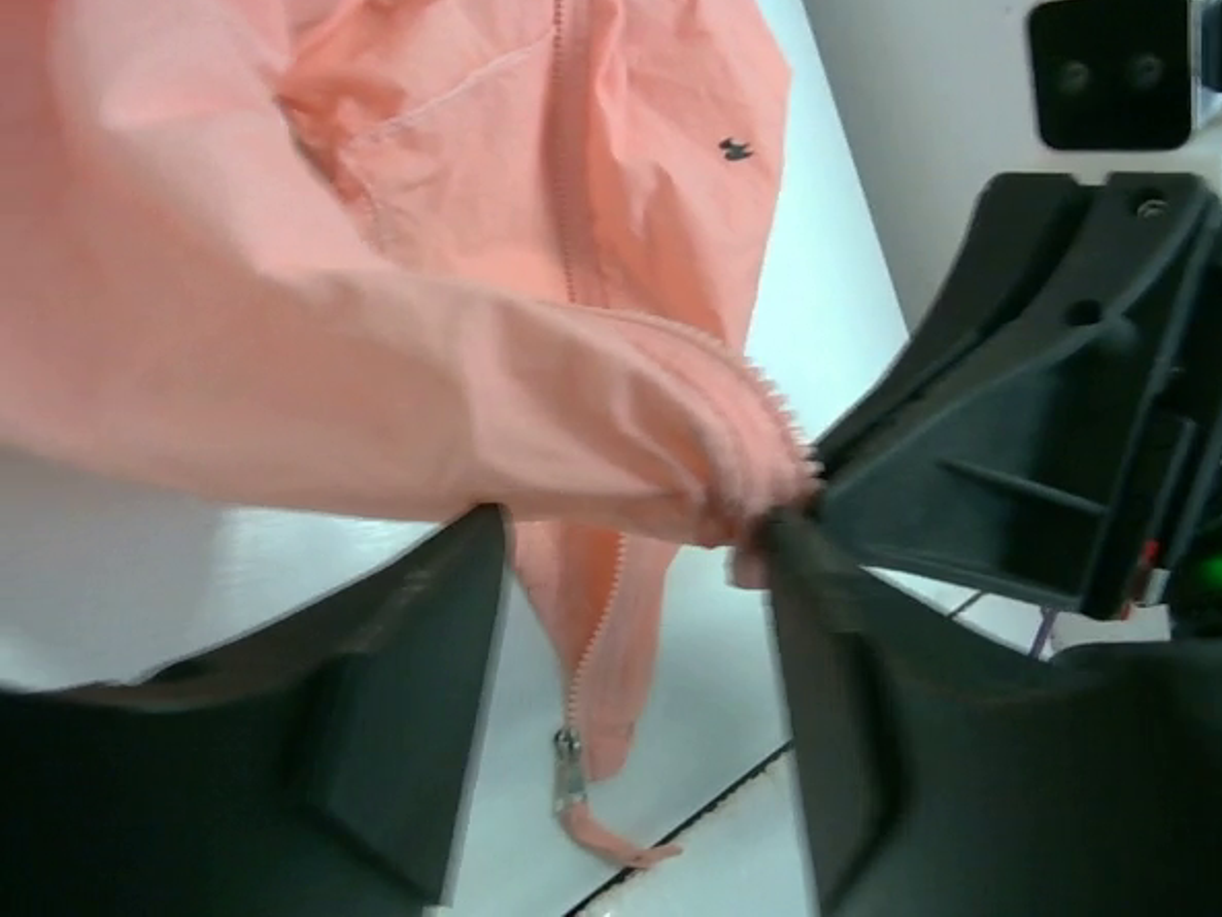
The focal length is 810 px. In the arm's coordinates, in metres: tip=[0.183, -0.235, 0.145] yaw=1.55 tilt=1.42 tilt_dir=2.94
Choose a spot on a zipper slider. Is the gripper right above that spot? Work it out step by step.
Zipper slider: at (569, 777)
Going straight down, the gripper lands at: (633, 521)
Offset right in the picture ≈ 0.108 m, after correcting for the viewing angle (in raw pixels, the point is left of the landing spot)
Offset up in the picture ≈ -0.036 m
Picture right, in the arm's axes = (cos(yaw), sin(yaw)) = (cos(1.55), sin(1.55)) = (0.021, 1.000)
Picture up, in the arm's axes = (-sin(yaw), cos(yaw)) = (-1.000, 0.021)
Move = offset right · picture right + offset up · picture up = 0.108 · (0.021, 1.000) + (-0.036) · (-1.000, 0.021) = (0.038, 0.107) m
New position = tip + move = (0.183, -0.235) + (0.038, 0.107) = (0.221, -0.128) m
Length of the move = √(0.038² + 0.107²) = 0.114 m
Lined up (within 0.02 m)? 0.114 ≥ 0.02, so no
